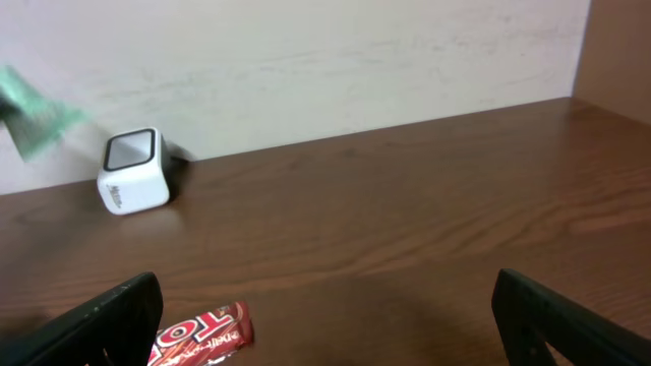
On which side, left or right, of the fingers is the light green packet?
left
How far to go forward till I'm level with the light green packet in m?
0.294
